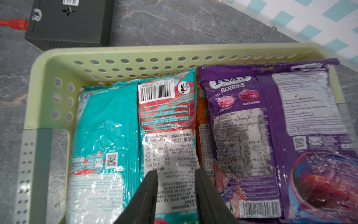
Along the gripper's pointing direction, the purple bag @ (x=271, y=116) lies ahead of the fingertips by 0.045m.
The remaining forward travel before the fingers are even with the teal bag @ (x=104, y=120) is 0.040m.
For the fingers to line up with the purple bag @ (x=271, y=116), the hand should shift 0.093m right.
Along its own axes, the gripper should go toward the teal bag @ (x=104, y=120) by 0.070m left and 0.025m up.
